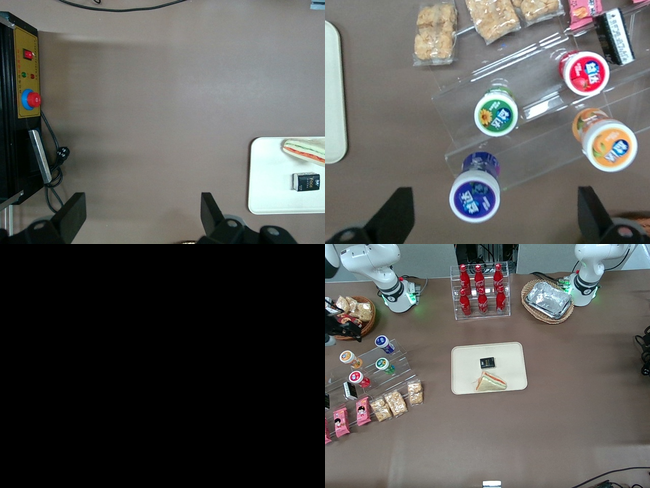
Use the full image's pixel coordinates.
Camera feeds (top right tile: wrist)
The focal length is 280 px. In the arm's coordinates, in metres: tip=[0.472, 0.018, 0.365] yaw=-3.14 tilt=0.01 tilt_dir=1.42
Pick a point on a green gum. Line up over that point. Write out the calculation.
Green gum: pixel (497, 115)
Going straight down, the gripper lands at: (509, 112)
Offset right in the picture: about -0.016 m
Offset up in the picture: about -0.003 m
Picture right, in the arm's axes = (cos(yaw), sin(yaw)) = (cos(-3.14), sin(-3.14)) = (-1.000, -0.002)
Picture up, in the arm's axes = (-sin(yaw), cos(yaw)) = (0.002, -1.000)
Move = offset right * picture right + offset up * picture up = -0.016 * (-1.000, -0.002) + (-0.003) * (0.002, -1.000) = (0.016, 0.003) m
New position = tip + move = (0.472, 0.018) + (0.016, 0.003) = (0.488, 0.021) m
Distance to move = sqrt(0.016^2 + 0.003^2) = 0.016 m
Lined up to begin with (within 0.02 m)? 0.016 < 0.02, so yes
